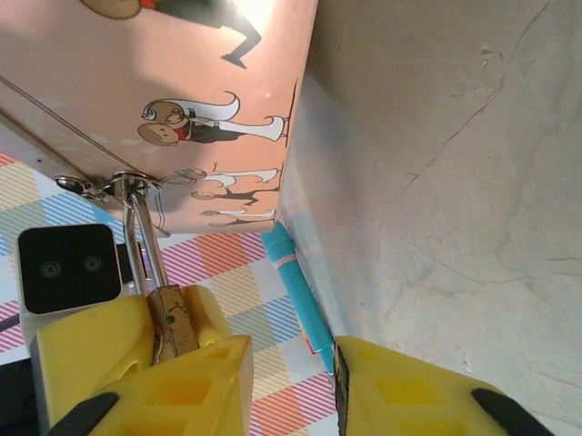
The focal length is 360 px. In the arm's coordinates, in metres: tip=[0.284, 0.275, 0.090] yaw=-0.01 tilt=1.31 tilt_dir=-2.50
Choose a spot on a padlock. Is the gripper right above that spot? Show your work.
Padlock: pixel (173, 321)
Spot straight below the gripper: (541, 260)
Error right in the image: about -0.019 m
Error up in the image: about -0.002 m
Image right, in the arm's axes = (cos(yaw), sin(yaw)) = (cos(-0.01), sin(-0.01)) = (1.000, -0.010)
Image up, in the arm's axes = (-sin(yaw), cos(yaw)) = (0.010, 1.000)
Move = error right * image right + error up * image up = -0.019 * (1.000, -0.010) + (-0.002) * (0.010, 1.000) = (-0.019, -0.002) m
Target = tip + move = (0.284, 0.275) + (-0.019, -0.002) = (0.265, 0.273) m
Length of the move = sqrt((-0.019)^2 + (-0.002)^2) = 0.019 m
Lined up (within 0.02 m)? 0.019 < 0.02, so yes
